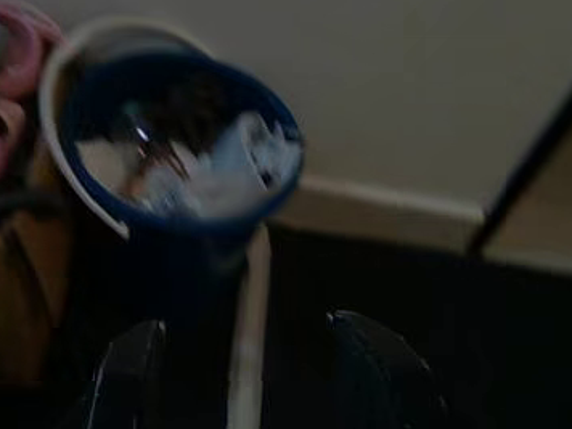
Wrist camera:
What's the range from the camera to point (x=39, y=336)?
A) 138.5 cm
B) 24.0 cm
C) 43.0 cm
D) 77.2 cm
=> D) 77.2 cm
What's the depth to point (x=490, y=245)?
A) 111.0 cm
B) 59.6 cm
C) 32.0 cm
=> A) 111.0 cm
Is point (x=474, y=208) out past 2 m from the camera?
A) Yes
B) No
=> B) No
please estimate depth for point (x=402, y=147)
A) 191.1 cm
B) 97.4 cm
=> B) 97.4 cm
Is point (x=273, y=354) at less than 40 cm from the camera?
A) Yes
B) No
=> B) No
